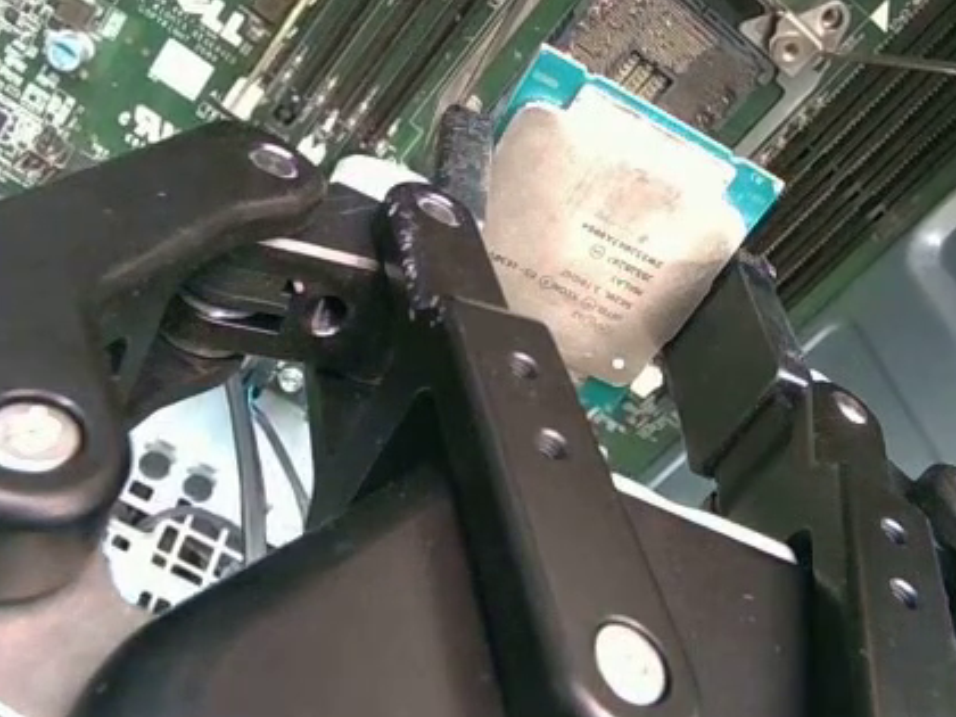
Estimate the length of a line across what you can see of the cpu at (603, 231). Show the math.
Actual size ≈ 4.3 cm
Opposite edges: (492, 145), (697, 304)
Size in pixels = √((697 − 492)² + (304 − 145)²) = 259 px
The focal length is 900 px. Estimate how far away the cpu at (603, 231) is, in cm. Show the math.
Distance = focal length × actual size / size in pixels = 900 × 4.3 / 259 = 14.9 cm
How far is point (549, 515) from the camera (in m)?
0.070
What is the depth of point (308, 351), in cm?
10.6
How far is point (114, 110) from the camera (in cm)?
24.1
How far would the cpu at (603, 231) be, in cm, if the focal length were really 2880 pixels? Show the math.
Distance = focal length × actual size / size in pixels = 2880 × 4.3 / 259 = 47.8 cm
